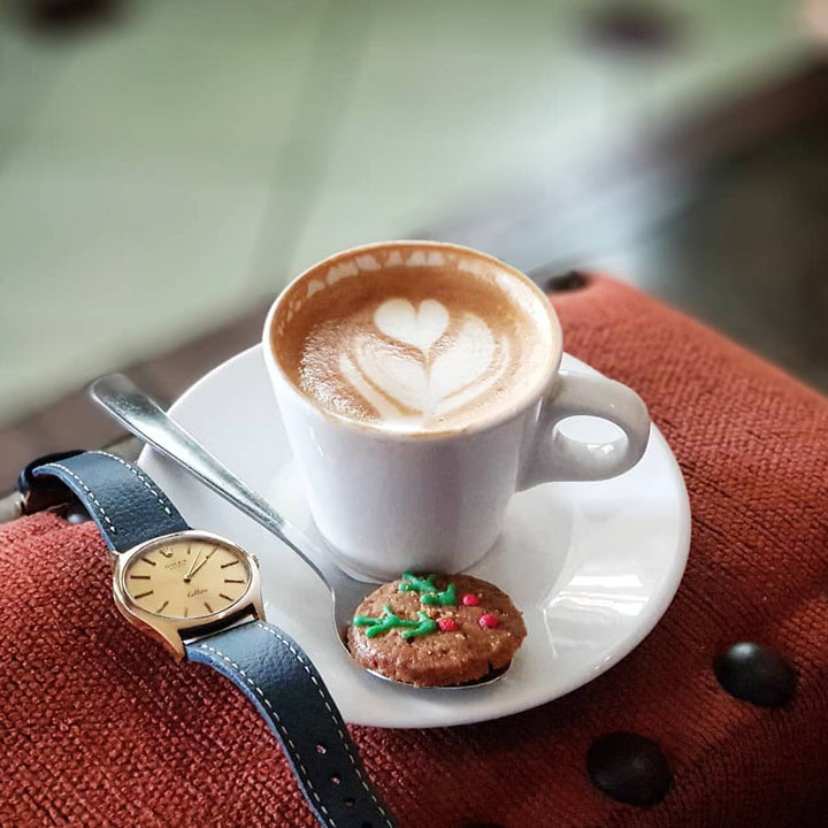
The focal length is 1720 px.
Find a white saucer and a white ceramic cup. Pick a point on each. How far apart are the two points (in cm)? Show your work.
White saucer: pixel (535, 559), depth ≈ 39.8 cm
White ceramic cup: pixel (443, 469), depth ≈ 37.4 cm
Difference across the image ≈ 3.1 cm
Depth difference = 39.8 - 37.4 = 2.4 cm
Straight-line distance = √(difference across the image² + depth difference²) = √(3.1² + 2.4²) = 3.9 cm
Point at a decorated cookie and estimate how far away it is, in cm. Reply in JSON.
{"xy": [435, 630], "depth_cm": 36.7}
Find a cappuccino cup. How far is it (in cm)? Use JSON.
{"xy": [431, 404], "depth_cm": 38.9}
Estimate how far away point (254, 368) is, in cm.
43.2
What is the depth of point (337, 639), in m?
0.374
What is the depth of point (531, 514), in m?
0.410
